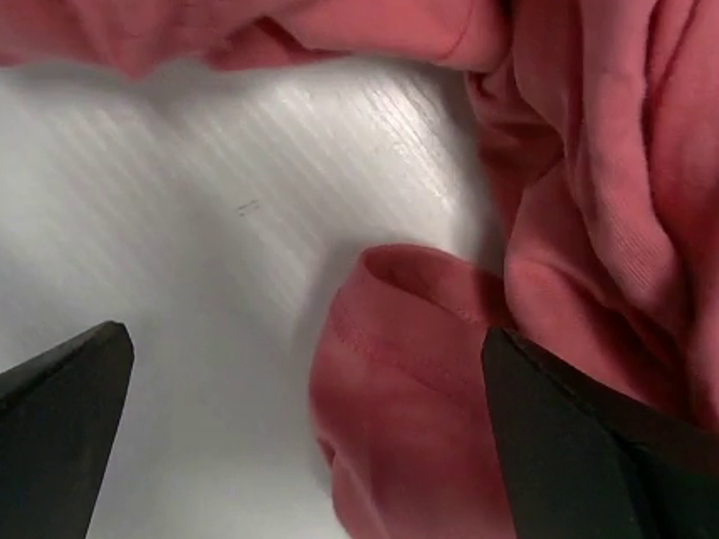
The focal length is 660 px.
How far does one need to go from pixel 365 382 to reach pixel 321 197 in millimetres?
50

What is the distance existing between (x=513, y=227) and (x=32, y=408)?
0.119 meters

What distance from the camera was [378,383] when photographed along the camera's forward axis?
0.538ft

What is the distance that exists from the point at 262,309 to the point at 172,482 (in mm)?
63

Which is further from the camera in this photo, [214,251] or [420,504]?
[214,251]

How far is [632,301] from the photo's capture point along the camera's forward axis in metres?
0.136

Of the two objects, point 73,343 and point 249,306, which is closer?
point 73,343

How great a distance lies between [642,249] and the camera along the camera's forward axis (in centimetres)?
12.5

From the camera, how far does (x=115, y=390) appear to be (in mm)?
138

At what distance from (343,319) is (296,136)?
0.161 ft

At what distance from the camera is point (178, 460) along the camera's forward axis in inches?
7.68

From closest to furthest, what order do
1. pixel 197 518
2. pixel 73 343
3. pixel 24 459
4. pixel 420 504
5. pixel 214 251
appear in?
pixel 24 459 → pixel 73 343 → pixel 420 504 → pixel 214 251 → pixel 197 518

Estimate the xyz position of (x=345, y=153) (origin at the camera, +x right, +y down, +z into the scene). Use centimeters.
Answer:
(-0.4, -3.0, 17.3)

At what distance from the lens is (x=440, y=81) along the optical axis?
0.557 feet

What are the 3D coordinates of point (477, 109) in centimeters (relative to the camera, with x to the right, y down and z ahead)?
(2.8, -3.8, 16.0)

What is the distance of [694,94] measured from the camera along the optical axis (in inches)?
4.36

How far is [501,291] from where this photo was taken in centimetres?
18.0

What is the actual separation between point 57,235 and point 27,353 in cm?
3.6

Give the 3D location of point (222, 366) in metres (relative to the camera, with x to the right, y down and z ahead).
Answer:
(-0.039, 0.028, 0.187)

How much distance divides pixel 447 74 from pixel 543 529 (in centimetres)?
11.1

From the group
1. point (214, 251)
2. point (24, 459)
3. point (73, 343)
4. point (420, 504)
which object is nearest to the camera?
point (24, 459)

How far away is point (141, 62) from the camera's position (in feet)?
0.389

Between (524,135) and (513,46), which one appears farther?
(524,135)
